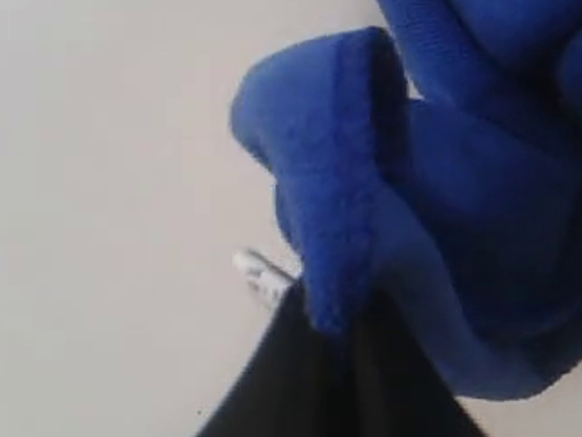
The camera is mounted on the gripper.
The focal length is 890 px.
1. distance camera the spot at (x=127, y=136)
around 29.7 centimetres
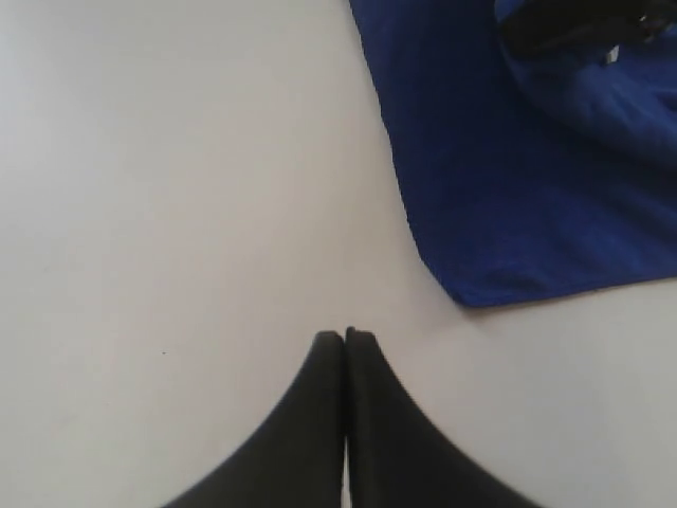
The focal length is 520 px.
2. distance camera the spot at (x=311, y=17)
around 38.4 centimetres
